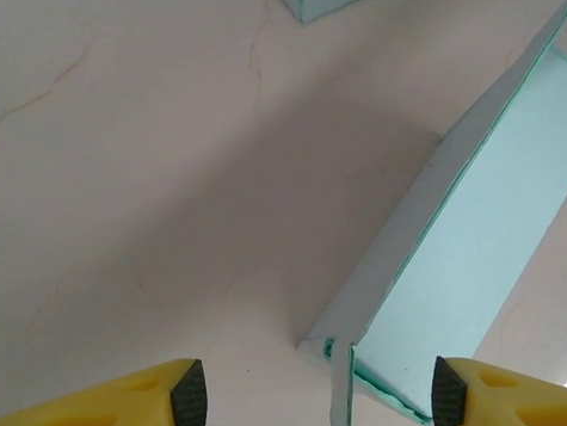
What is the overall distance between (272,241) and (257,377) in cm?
7.2

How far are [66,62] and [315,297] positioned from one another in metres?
0.207

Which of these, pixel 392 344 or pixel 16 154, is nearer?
pixel 392 344

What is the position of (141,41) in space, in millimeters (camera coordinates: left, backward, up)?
(89, -298, 108)

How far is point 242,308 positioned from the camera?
0.252 meters

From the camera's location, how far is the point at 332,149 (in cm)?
27.9

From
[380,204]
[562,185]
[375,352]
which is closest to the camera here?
[375,352]

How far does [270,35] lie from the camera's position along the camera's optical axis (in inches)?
11.87

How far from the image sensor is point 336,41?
0.989 ft

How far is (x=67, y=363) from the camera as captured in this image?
243 mm

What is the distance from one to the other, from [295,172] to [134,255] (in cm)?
10.0

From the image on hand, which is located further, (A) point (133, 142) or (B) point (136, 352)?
(A) point (133, 142)

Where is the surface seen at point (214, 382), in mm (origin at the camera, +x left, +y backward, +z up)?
(35, -241, -86)

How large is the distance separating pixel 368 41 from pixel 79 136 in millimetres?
188

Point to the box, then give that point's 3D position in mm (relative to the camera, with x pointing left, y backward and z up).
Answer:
(491, 196), at (-74, -162, 6)

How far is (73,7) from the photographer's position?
0.304 metres

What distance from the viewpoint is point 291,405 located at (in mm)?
238

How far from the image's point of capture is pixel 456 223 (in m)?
0.158
